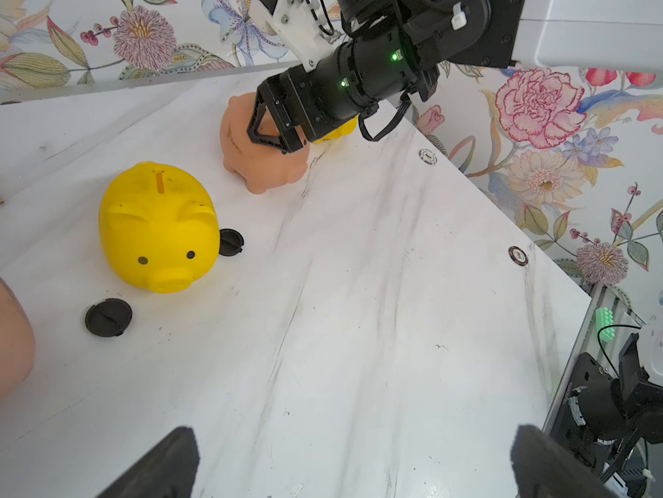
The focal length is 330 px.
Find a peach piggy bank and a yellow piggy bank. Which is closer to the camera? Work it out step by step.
Peach piggy bank: pixel (270, 169), depth ~ 41.2 cm
Yellow piggy bank: pixel (159, 230), depth ~ 27.6 cm
Compare the depths: 27.6 < 41.2
Closer to the camera: yellow piggy bank
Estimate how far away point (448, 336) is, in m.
0.449
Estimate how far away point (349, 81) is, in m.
0.293
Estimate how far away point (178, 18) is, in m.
0.512
